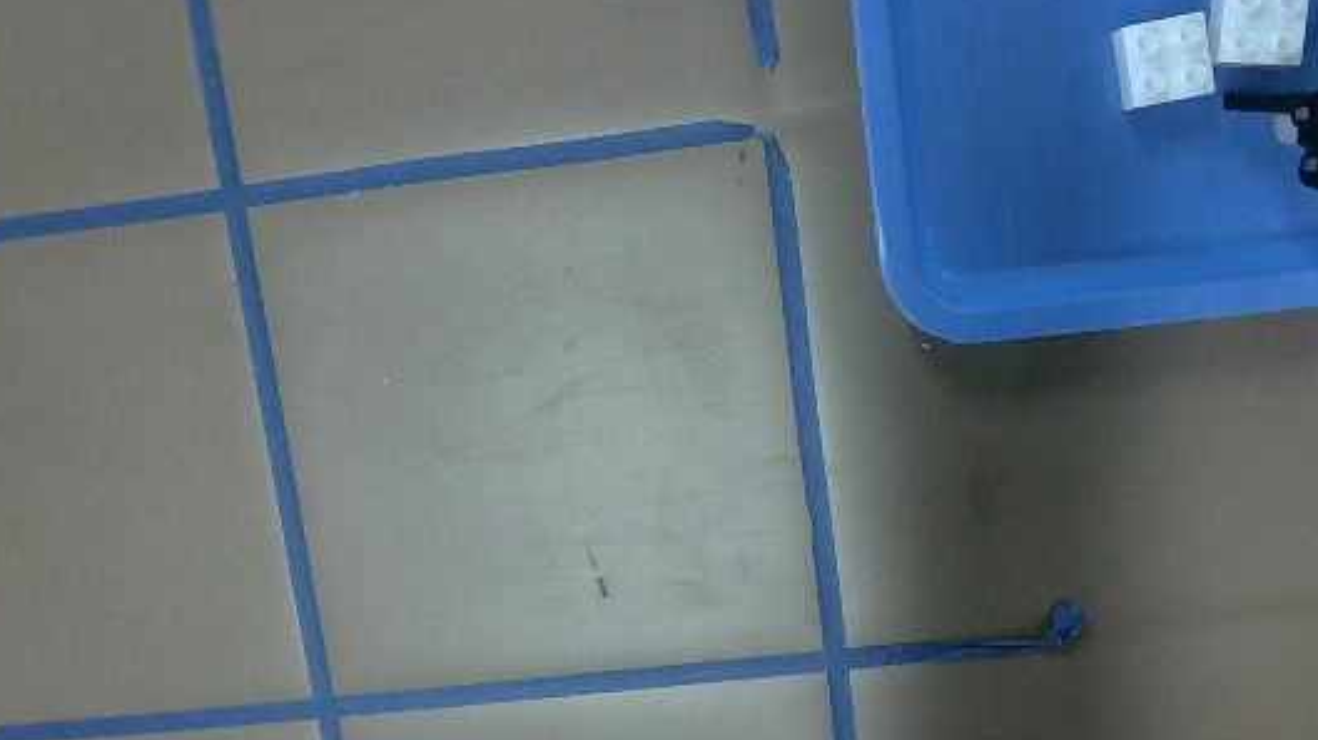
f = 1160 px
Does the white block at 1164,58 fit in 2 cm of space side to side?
no

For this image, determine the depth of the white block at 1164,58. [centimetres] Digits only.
45.7

